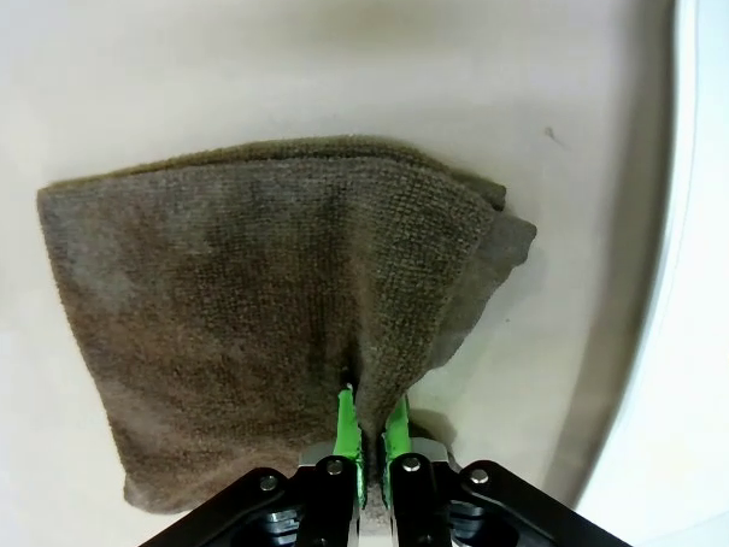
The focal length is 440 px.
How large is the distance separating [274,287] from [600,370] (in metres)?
0.129

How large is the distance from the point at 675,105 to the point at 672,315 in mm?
80

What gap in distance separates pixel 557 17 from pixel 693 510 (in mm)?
307

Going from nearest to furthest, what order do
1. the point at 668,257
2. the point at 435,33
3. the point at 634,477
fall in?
the point at 435,33, the point at 668,257, the point at 634,477

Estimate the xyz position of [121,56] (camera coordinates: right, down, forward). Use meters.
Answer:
(-0.075, -0.069, 0.112)

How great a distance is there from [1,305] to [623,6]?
26.7cm

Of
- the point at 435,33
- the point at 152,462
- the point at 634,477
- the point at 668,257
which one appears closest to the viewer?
the point at 435,33

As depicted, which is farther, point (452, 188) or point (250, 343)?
point (250, 343)

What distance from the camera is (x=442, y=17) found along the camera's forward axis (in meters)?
0.108

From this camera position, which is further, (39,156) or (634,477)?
(634,477)

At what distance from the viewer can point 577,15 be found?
0.343 ft

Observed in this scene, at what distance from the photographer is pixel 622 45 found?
0.107 m

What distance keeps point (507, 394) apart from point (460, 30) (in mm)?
129

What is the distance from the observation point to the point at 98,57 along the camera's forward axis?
11.1 cm

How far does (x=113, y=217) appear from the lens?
0.411 feet

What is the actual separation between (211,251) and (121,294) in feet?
0.131

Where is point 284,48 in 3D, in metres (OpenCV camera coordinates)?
(-0.022, -0.064, 0.113)

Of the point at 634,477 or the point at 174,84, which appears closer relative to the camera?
the point at 174,84

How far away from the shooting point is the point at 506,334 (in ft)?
0.491

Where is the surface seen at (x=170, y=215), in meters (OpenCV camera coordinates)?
(-0.057, -0.018, 0.121)

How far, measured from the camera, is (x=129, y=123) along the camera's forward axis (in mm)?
121

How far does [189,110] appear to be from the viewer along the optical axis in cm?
12.0

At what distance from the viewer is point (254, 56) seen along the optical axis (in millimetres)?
113
